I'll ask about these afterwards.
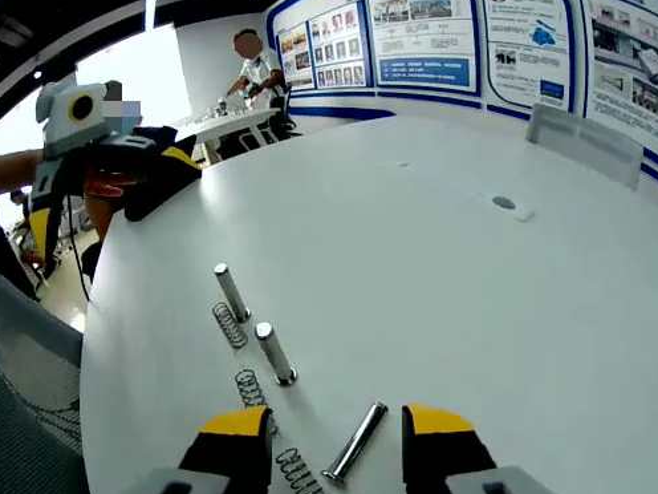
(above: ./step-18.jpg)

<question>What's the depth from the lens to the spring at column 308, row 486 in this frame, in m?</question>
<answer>~0.118 m.</answer>
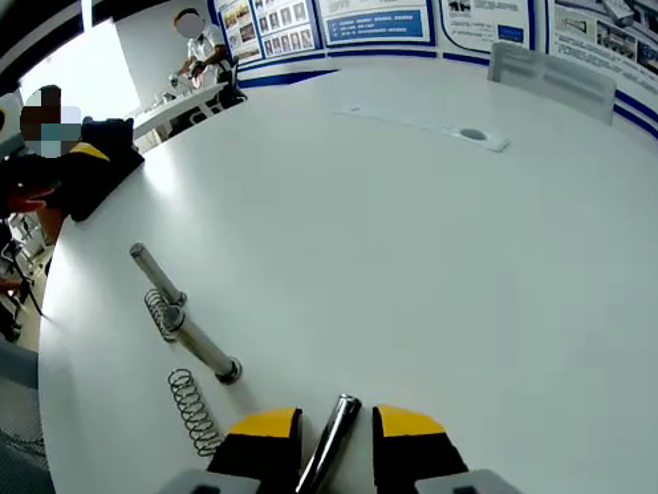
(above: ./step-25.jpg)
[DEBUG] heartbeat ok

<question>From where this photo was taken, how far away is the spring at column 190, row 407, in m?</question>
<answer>~0.126 m.</answer>
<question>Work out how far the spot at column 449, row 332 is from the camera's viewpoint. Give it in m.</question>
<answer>~0.137 m.</answer>
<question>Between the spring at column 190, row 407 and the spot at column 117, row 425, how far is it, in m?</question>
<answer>~0.068 m.</answer>
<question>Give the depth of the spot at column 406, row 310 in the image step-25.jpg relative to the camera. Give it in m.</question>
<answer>~0.152 m.</answer>
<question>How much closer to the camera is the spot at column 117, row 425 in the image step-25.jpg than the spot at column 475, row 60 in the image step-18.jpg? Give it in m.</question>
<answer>1.450 m.</answer>
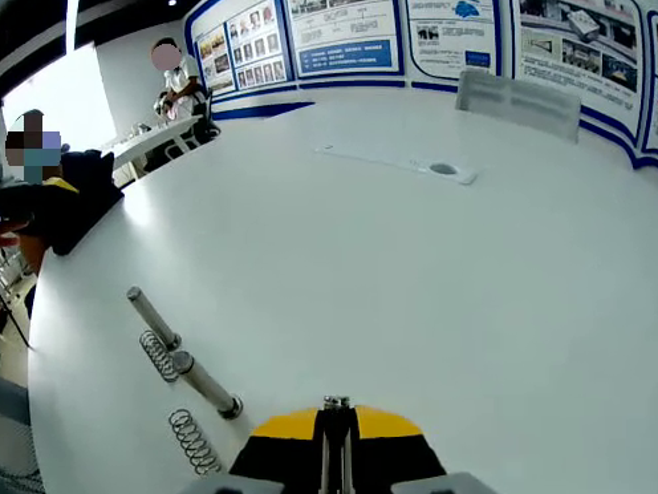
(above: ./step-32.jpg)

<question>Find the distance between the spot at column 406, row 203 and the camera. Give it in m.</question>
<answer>~0.301 m.</answer>
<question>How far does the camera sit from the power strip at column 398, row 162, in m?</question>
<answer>~0.402 m.</answer>
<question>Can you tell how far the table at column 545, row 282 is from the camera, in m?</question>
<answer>~0.184 m.</answer>
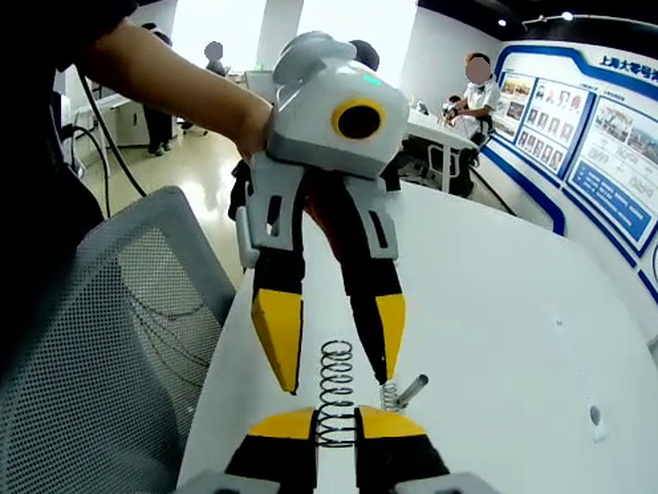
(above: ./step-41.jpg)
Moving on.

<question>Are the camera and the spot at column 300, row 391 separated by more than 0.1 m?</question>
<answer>Yes.</answer>
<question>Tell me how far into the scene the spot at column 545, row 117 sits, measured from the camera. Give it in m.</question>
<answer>~2.241 m.</answer>
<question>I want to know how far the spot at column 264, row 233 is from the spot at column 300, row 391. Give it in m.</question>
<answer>~0.196 m.</answer>
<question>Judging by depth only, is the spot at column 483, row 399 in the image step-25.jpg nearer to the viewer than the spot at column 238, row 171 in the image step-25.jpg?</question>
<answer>Yes.</answer>
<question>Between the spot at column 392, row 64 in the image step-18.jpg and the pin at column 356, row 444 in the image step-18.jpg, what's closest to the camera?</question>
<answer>The pin at column 356, row 444 in the image step-18.jpg.</answer>
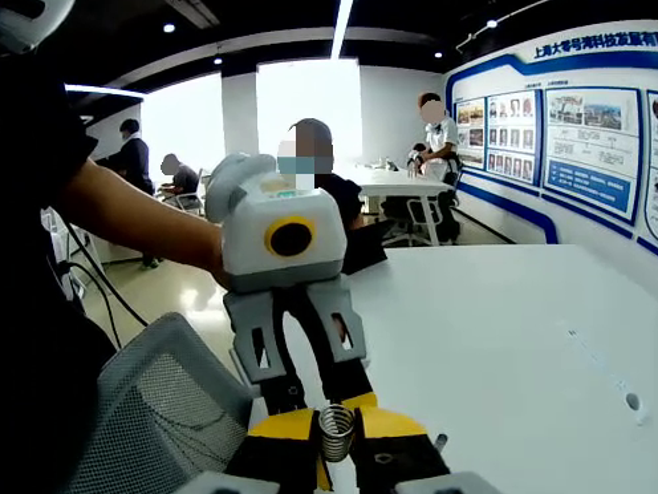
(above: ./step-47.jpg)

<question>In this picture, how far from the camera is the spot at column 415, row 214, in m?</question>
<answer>~2.424 m.</answer>
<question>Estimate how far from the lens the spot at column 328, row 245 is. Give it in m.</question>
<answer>~0.165 m.</answer>
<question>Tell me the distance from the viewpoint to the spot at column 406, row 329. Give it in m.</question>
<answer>~0.463 m.</answer>
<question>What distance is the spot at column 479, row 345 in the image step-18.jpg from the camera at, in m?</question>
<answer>~0.183 m.</answer>
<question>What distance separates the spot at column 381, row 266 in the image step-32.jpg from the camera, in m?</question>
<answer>~0.225 m.</answer>
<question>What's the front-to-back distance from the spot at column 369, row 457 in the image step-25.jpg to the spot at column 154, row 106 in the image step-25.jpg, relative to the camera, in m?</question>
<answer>~2.539 m.</answer>
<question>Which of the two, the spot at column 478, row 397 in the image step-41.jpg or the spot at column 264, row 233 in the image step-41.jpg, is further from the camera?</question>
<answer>The spot at column 478, row 397 in the image step-41.jpg.</answer>
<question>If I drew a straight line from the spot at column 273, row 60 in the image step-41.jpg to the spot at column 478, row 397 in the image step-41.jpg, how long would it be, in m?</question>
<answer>~4.710 m.</answer>
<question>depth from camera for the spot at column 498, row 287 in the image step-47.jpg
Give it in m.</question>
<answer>~0.575 m.</answer>
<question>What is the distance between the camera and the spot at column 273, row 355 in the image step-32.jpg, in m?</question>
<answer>~0.170 m.</answer>
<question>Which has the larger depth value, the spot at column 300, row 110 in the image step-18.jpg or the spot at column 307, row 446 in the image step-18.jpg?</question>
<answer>The spot at column 300, row 110 in the image step-18.jpg.</answer>
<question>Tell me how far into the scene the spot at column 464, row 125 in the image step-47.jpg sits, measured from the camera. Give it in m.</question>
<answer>~3.606 m.</answer>
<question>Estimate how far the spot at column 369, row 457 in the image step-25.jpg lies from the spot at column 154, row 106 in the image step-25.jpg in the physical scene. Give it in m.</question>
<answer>~3.807 m.</answer>
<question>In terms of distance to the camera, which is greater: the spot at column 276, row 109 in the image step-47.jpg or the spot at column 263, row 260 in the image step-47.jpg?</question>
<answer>The spot at column 276, row 109 in the image step-47.jpg.</answer>
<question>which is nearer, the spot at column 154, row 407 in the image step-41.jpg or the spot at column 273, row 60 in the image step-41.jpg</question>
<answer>The spot at column 154, row 407 in the image step-41.jpg.</answer>
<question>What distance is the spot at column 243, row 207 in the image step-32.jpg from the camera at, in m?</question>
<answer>~0.345 m.</answer>
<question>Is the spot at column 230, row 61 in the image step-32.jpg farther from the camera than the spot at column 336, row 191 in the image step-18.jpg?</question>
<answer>Yes.</answer>
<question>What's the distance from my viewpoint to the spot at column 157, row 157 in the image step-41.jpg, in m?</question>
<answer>~2.641 m.</answer>
